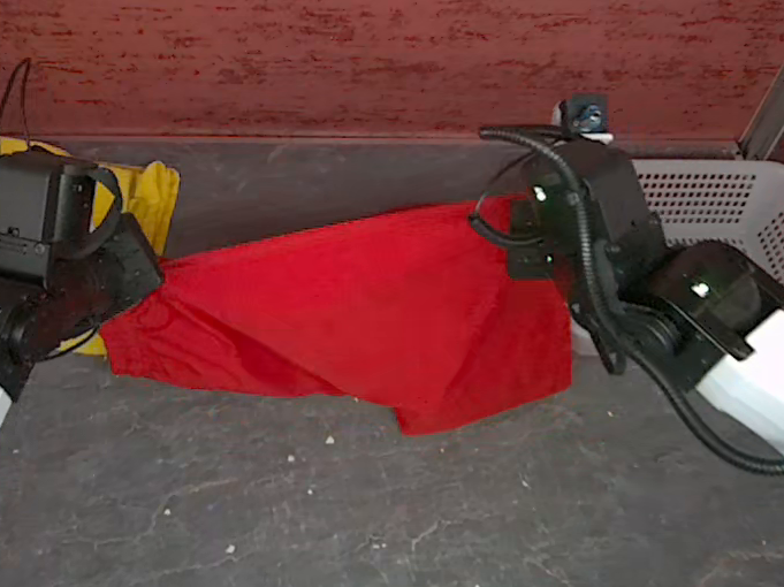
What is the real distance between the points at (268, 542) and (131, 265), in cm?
38.1
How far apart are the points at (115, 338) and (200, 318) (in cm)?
10.5
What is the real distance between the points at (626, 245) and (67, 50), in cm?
86.1
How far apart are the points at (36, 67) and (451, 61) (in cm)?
58.3
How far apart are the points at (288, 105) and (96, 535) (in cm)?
62.2
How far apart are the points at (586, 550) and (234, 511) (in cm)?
37.1
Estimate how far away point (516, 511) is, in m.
0.89
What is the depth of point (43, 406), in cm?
96.9
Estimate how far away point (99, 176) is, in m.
0.56
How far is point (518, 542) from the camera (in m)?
0.87
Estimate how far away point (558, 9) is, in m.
1.11
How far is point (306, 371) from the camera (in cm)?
85.5
